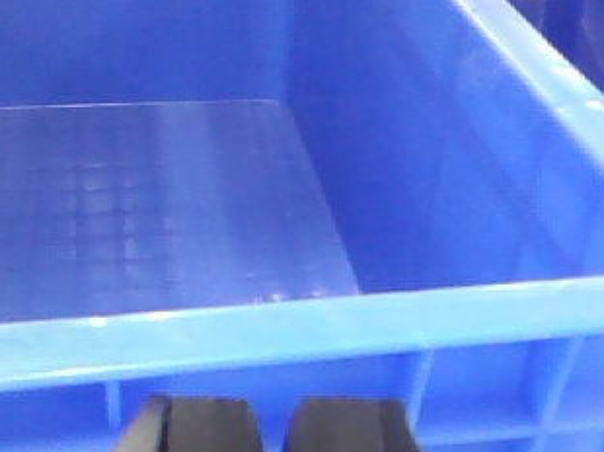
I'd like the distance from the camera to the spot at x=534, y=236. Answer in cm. Around 24.6cm.
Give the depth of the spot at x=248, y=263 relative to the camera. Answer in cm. The depth is 43.8cm.
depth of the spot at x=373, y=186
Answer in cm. It's 39.9cm away.
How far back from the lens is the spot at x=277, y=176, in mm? About 504mm.
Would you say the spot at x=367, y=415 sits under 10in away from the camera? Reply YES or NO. YES.
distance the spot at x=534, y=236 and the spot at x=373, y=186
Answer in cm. I get 15.6cm.
